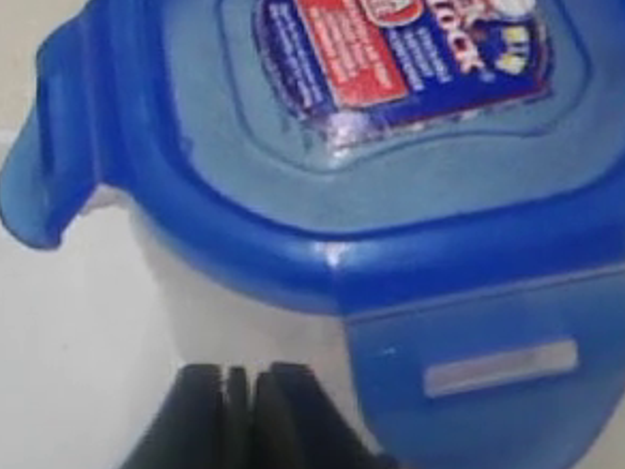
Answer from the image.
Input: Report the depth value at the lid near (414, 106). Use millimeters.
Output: 131 mm.
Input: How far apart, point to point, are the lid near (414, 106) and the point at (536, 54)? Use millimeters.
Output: 18 mm.
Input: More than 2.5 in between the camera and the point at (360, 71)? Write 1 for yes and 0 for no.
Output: 1
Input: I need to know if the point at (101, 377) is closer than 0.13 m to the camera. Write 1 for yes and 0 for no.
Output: 0
